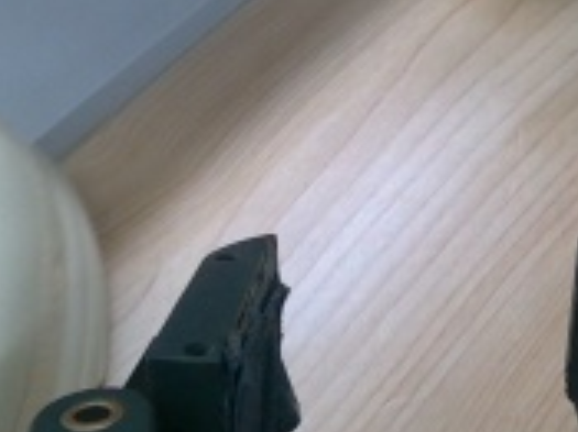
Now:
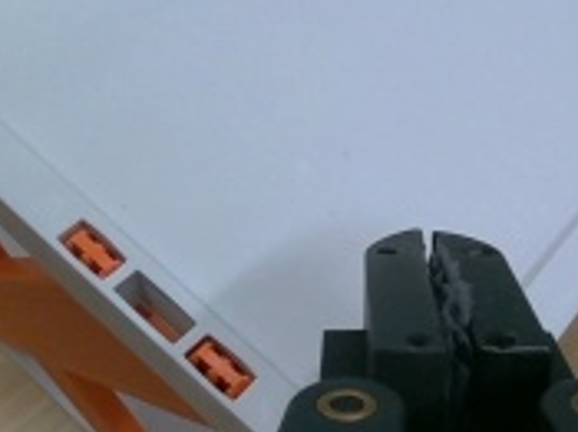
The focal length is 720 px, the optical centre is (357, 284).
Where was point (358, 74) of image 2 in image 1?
out of view
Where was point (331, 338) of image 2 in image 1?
on the gripper
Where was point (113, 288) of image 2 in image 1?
out of view
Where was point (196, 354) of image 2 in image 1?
out of view
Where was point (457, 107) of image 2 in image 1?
out of view
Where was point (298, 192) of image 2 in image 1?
out of view
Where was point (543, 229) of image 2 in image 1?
out of view
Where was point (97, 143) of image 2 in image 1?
out of view
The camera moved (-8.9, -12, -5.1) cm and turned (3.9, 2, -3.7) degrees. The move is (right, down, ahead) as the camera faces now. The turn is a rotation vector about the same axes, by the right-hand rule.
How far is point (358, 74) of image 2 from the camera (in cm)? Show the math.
Match in image 1: out of view, so can't triangulate
Depth by eye ~ 13.6 cm
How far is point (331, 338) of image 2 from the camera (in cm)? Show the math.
Match in image 1: it moves with the camera, so can't triangulate
Depth by eye ~ 9.2 cm
